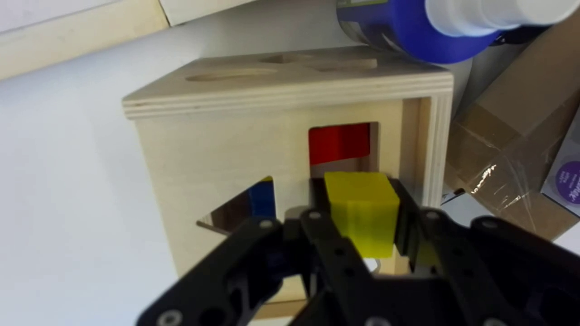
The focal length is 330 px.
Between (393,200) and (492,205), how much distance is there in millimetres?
173

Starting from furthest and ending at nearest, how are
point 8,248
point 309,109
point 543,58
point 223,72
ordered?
point 8,248 > point 543,58 > point 223,72 > point 309,109

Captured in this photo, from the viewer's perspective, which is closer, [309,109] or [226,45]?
[309,109]

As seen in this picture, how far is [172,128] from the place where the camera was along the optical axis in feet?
0.491

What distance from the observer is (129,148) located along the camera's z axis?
292 mm

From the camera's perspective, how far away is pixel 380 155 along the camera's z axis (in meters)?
0.166

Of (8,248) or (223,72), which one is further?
(8,248)

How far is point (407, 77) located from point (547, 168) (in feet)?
0.654

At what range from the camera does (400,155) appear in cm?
16.7

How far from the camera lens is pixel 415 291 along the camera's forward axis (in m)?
0.090

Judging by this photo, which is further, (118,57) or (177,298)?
(118,57)

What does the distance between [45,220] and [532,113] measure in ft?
1.408

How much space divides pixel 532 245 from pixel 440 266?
0.039 m

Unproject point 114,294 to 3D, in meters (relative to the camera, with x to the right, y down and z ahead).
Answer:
(-0.191, 0.140, 0.357)

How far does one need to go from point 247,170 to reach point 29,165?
24.7 centimetres

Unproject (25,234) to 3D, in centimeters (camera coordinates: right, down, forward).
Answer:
(-25.8, 6.8, 32.2)

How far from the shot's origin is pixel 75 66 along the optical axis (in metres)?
0.263

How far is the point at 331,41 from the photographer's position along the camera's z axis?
0.871 ft

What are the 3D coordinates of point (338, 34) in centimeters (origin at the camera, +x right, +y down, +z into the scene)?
(3.6, -10.3, 26.4)

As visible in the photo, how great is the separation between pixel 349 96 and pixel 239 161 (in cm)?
6.1

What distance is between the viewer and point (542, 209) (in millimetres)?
275

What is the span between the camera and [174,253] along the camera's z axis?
0.601 feet

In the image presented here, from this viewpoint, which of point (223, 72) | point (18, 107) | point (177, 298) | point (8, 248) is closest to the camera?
point (177, 298)
